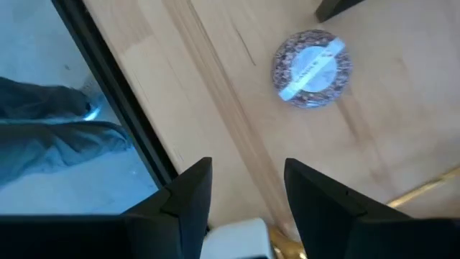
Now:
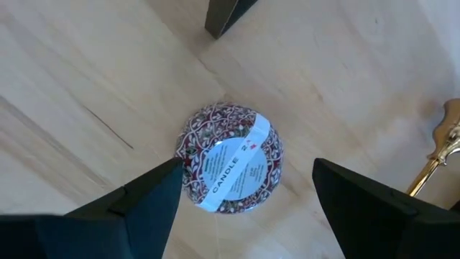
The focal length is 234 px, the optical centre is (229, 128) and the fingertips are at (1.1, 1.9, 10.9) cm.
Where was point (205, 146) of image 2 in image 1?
[298, 48]
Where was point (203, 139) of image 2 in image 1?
[297, 44]
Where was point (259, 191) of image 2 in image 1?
[327, 89]
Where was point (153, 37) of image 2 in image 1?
out of view
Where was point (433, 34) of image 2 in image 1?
out of view
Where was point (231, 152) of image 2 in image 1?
[314, 56]
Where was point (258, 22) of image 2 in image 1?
out of view
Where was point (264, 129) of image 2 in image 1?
[339, 45]
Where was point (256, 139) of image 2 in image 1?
[332, 50]
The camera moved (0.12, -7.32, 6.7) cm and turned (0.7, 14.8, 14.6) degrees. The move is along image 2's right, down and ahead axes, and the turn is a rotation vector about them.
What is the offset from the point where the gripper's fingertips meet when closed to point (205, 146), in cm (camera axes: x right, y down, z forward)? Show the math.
In image 1: (298, 48)
Lens distortion: small
With the camera's turn undone = (298, 48) rotated by (-0.7, -14.8, -14.6) degrees = (215, 47)
Shift in y = 47 − 146 = -99 px
Pixels from centre = 47 − 128 = -81 px
Depth = (focal length × move down − pixels from centre × move ahead) ÷ shift = (234 × (-7.32) − (-81) × 6.7) ÷ (-99) = (-1712.88 − (-542.7)) ÷ (-99) = -1170.18 ÷ (-99) = 11.8 cm
Right of the camera = (x − centre x) × depth ÷ focal length = (205 − 229) × 11.8 ÷ 234 = -1.2 cm
Down from the camera = (y − centre y) × depth ÷ focal length = (146 − 128) × 11.8 ÷ 234 = 0.9 cm
Offset = (right, down, depth) − fingertips = (-1.2, 0.9, 11.8) − (1.1, 1.9, 10.9) = (-2.3, -1.0, 0.9) cm
Would the fingertips close on that exact spot? maybe
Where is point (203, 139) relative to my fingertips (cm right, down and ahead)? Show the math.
In image 1: (297, 44)
Lens distortion: small
With the camera's turn undone = (297, 44) rotated by (-0.7, -14.8, -14.6) degrees = (213, 43)
Shift in y = 43 − 139 = -96 px
Pixels from centre = 43 − 128 = -85 px
Depth = (focal length × move down − pixels from centre × move ahead) ÷ shift = (234 × (-7.32) − (-85) × 6.7) ÷ (-96) = (-1712.88 − (-569.5)) ÷ (-96) = -1143.38 ÷ (-96) = 11.9 cm
Right of the camera = (x − centre x) × depth ÷ focal length = (203 − 229) × 11.9 ÷ 234 = -1.3 cm
Down from the camera = (y − centre y) × depth ÷ focal length = (139 − 128) × 11.9 ÷ 234 = 0.6 cm
Offset = (right, down, depth) − fingertips = (-1.3, 0.6, 11.9) − (1.1, 1.9, 10.9) = (-2.4, -1.3, 1.0) cm
Would the fingertips close on that exact spot? maybe
